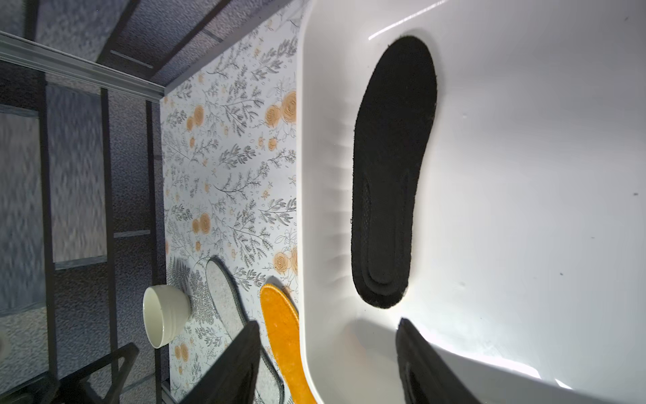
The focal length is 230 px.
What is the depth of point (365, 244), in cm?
23.6
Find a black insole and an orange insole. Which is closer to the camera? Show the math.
Black insole: at (395, 115), depth ≈ 21.2 cm
Orange insole: at (279, 312), depth ≈ 32.0 cm
Comparison: 21.2 < 32.0
Answer: black insole
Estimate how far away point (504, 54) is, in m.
0.17
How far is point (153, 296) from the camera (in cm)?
47.1
